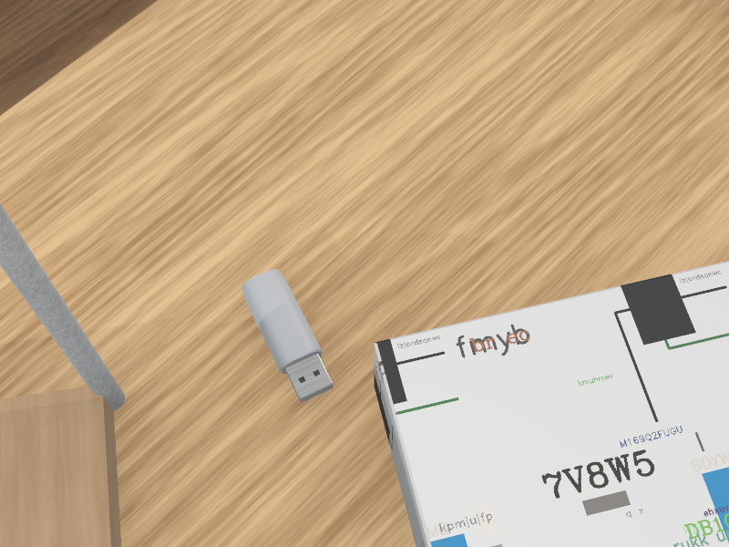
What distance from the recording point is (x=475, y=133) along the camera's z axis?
0.393 metres

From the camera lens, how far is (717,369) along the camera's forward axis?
30.8 cm

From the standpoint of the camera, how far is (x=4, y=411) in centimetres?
33.1

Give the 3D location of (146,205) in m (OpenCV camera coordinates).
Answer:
(-0.080, -0.025, 0.381)

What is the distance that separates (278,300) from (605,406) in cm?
11.5

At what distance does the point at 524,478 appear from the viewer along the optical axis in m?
0.294

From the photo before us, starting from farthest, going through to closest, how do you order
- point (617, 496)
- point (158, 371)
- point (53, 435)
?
point (158, 371) → point (53, 435) → point (617, 496)

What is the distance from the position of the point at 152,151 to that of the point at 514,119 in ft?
0.450

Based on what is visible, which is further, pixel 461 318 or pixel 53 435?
pixel 461 318

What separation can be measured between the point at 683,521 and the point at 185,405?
16.1 centimetres

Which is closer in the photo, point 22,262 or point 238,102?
point 22,262

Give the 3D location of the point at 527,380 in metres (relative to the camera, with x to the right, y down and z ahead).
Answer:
(0.048, 0.032, 0.307)

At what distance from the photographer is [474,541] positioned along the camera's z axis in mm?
287

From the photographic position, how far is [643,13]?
1.370 ft

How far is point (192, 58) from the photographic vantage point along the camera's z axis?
41.0cm

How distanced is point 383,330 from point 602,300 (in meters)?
0.078

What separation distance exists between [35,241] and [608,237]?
0.206 m

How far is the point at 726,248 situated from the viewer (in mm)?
371

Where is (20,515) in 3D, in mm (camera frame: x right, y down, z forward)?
(-105, 74, 317)

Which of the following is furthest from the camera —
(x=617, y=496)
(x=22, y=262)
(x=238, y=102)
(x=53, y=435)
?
(x=238, y=102)

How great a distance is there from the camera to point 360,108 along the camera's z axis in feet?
1.308

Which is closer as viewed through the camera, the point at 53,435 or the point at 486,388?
the point at 486,388

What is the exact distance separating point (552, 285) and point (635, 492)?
93mm
